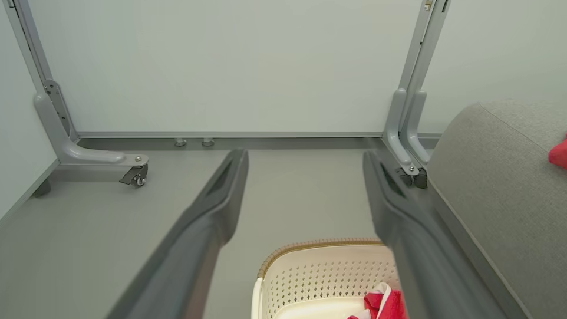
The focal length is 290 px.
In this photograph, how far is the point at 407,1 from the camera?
71.3cm

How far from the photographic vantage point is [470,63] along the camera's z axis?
2.713ft

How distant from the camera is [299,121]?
35.12 inches

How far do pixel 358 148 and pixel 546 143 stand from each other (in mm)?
565

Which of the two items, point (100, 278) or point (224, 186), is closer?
point (224, 186)

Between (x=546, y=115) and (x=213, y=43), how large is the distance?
0.740 meters

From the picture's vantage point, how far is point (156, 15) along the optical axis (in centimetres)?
67.7

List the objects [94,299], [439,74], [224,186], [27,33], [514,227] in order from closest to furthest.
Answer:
1. [224,186]
2. [514,227]
3. [94,299]
4. [27,33]
5. [439,74]

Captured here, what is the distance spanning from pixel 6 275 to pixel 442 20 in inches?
46.29

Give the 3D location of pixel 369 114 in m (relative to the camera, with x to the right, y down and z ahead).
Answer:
(0.276, -0.144, 0.905)

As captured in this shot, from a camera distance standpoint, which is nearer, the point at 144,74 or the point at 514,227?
the point at 514,227

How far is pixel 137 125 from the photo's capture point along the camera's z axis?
2.778 feet

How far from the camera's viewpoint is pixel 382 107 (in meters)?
0.894

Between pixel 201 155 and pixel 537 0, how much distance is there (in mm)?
1082

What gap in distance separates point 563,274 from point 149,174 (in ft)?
2.985

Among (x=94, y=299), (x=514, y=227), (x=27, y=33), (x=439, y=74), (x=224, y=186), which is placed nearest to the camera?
(x=224, y=186)

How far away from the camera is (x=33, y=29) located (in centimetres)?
65.8

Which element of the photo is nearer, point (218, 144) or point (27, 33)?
point (27, 33)

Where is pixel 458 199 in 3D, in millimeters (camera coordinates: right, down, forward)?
(374, 86, 601)

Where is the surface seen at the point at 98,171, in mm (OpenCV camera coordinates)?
(-479, 30, 766)

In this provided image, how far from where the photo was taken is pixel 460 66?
2.727 feet

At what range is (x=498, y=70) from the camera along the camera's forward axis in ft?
2.789

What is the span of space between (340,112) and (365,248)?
48.9cm
